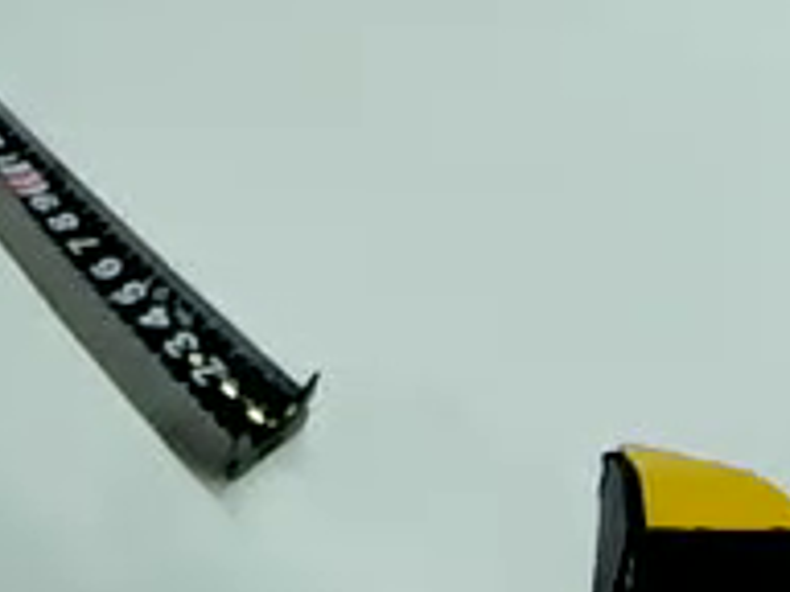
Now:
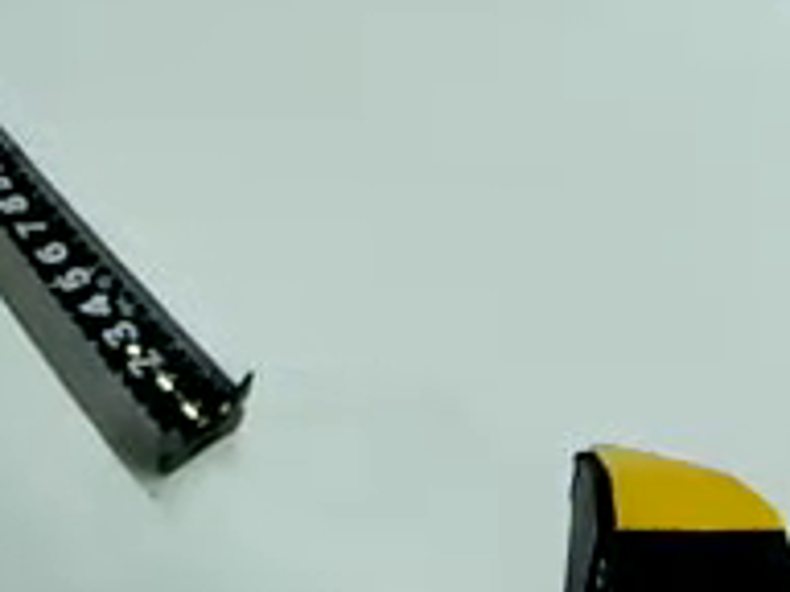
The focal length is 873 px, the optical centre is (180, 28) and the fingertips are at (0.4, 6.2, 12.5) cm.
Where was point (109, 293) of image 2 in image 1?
[166, 305]
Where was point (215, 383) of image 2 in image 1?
[279, 387]
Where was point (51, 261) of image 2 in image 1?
[106, 275]
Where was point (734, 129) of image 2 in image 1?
[754, 115]
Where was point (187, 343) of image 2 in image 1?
[248, 349]
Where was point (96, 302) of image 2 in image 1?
[155, 314]
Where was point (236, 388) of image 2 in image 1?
[301, 391]
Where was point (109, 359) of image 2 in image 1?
[172, 369]
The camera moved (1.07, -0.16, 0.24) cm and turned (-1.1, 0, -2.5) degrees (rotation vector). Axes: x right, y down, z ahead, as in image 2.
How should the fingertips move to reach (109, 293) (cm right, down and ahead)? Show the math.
Match in image 1: (166, 305)
Lens distortion: small
Corrected for the turn = (166, 305) rotated by (1.1, 0, 2.5) degrees = (154, 286)
Parallax in x = 154 - 109 = 45 px
Pixels from centre = 154 - 180 = -26 px
Depth = (focal length * move right - pixels from centre * move ahead) / parallax = (873 * 1.07 - (-26) * 0.24) / 45 = (934.11 - (-6.24)) / 45 = 940.35 / 45 = 20.9 cm
Right of the camera ~ -1.8 cm
Down from the camera ~ 6.6 cm
Offset = (right, down, depth) - fingertips = (-1.8, 6.6, 20.9) - (0.4, 6.2, 12.5) = (-2.2, 0.4, 8.4) cm
Is that point where the fingertips would close? no
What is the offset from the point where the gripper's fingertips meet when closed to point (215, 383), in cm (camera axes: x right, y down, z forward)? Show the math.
Match in image 1: (279, 387)
Lens distortion: too large to triangulate
Depth ~ 18.6 cm
Right of the camera ~ 0.8 cm
Down from the camera ~ 8.0 cm
Offset = (right, down, depth) - fingertips = (0.8, 8.0, 18.6) - (0.4, 6.2, 12.5) = (0.4, 1.8, 6.1) cm
Is that point where the fingertips would close? no
